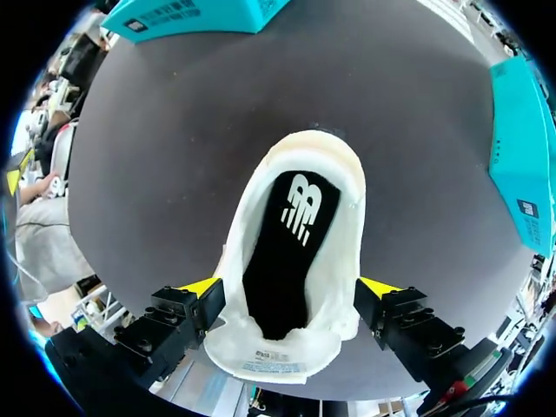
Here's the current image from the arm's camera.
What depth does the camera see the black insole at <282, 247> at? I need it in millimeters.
Depth: 168 mm.
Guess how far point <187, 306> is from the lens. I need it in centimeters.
Close to 6.4 cm.
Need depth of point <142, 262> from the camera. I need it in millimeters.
Close to 242 mm.
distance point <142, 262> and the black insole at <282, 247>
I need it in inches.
Roughly 10.8 in in a straight line.
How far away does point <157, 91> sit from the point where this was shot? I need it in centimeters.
Somewhere near 18.0 cm.
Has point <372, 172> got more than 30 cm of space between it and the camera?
no
